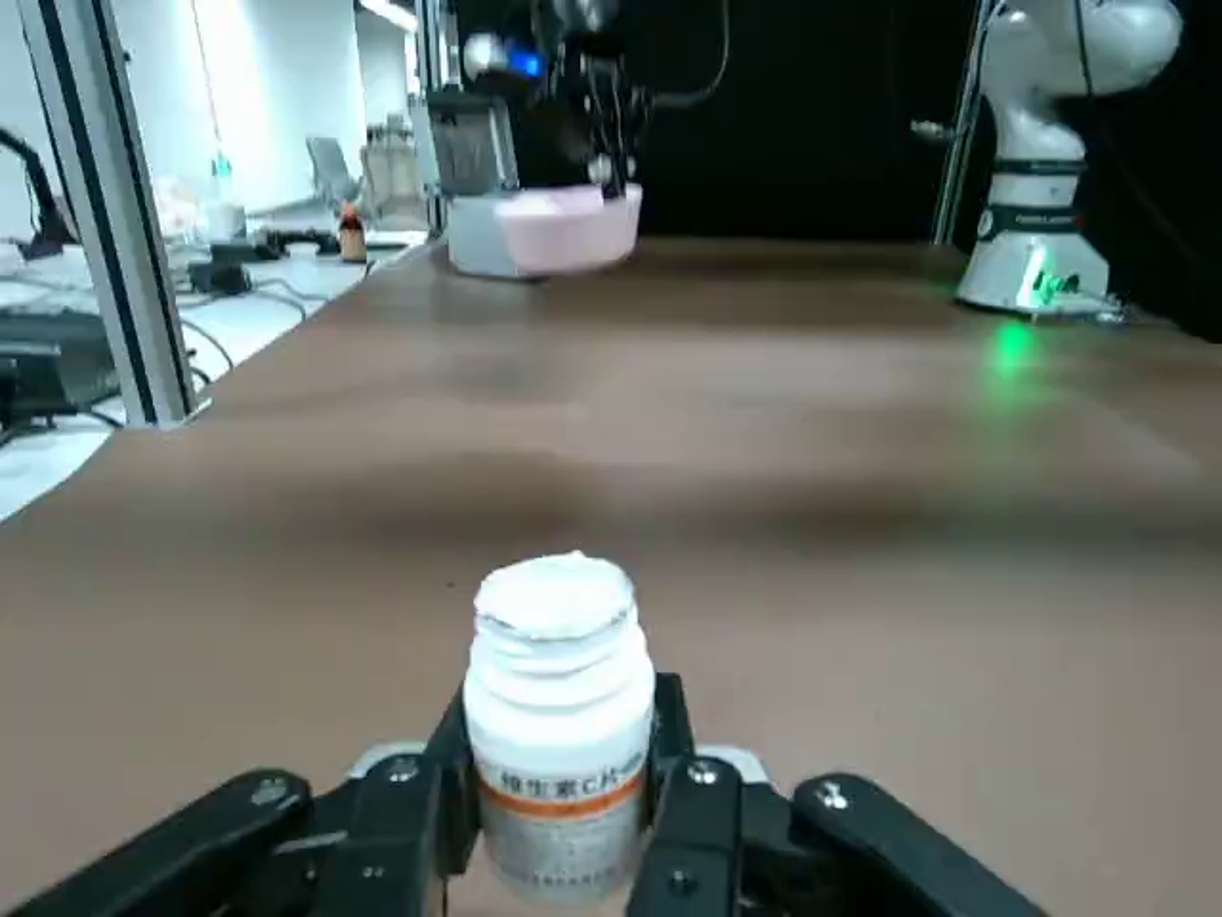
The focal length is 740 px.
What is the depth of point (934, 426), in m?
0.653
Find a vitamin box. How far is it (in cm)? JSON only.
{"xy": [556, 725], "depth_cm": 11.8}
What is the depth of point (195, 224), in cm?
144.8
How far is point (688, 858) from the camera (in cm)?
8.2
